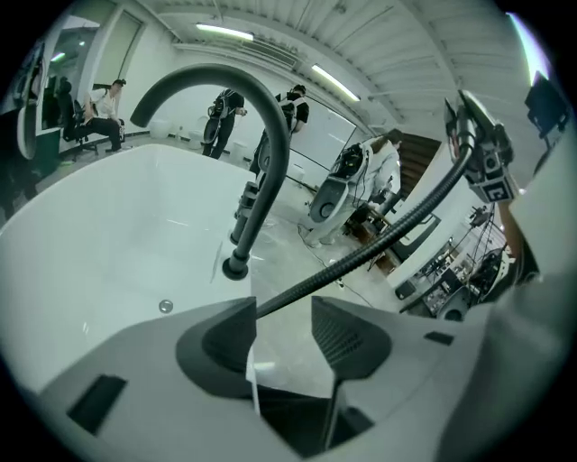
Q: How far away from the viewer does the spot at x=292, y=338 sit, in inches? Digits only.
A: 26.8
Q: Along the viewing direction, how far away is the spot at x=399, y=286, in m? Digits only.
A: 1.676
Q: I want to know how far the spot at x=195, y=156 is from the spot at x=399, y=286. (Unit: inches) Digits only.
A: 113.3
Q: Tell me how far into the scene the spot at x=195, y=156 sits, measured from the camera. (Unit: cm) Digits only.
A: 68.1
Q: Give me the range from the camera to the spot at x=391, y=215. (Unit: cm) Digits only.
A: 278.2
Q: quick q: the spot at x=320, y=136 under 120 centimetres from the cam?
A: Nope.
